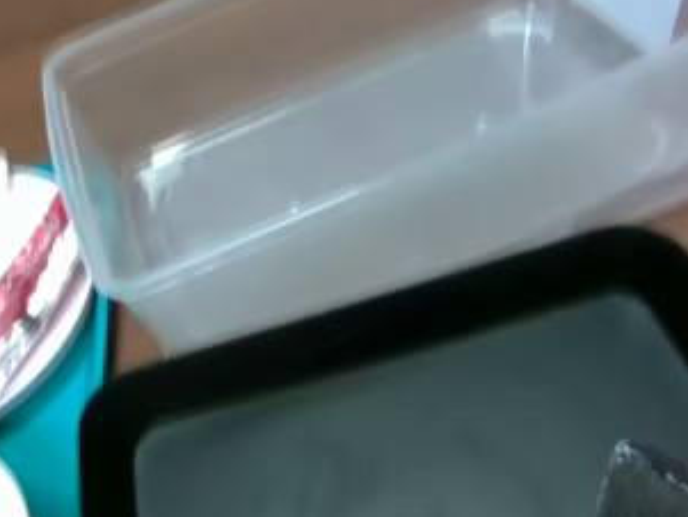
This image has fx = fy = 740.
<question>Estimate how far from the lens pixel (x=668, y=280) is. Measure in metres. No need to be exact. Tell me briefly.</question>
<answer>The range from the camera to pixel (x=668, y=280) is 0.34 m.</answer>
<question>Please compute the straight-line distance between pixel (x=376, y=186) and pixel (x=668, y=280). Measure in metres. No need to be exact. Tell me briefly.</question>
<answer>The real-world distance between pixel (x=376, y=186) and pixel (x=668, y=280) is approximately 0.14 m.</answer>
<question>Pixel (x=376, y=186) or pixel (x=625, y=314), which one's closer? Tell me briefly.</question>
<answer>Depth-wise, of pixel (x=625, y=314) and pixel (x=376, y=186), the nearer is pixel (x=376, y=186).</answer>
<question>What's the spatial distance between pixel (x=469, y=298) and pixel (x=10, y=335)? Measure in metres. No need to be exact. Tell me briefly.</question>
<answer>Pixel (x=10, y=335) lies at a distance from pixel (x=469, y=298) of about 0.23 m.</answer>
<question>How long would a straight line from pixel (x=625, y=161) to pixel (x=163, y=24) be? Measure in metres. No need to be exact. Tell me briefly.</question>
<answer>The distance separating pixel (x=625, y=161) and pixel (x=163, y=24) is roughly 0.25 m.</answer>
